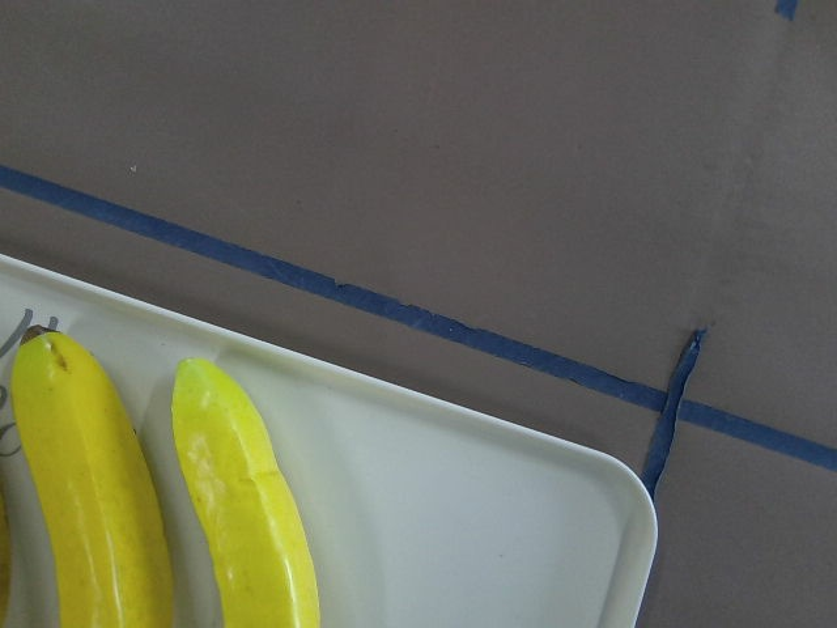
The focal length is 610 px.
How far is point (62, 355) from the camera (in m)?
0.250
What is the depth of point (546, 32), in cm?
30.0
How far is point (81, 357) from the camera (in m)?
0.256
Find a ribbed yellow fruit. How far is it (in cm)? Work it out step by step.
Pixel: (245, 506)
Edge pixels: (195, 508), (286, 483)
Apparent size = sqrt((286 - 195)^2 + (508 - 483)^2) = 94 px
True size: about 3.7 cm
Depth = focal length * true size / apparent size = 610 * 3.7 / 94 = 24.0 cm
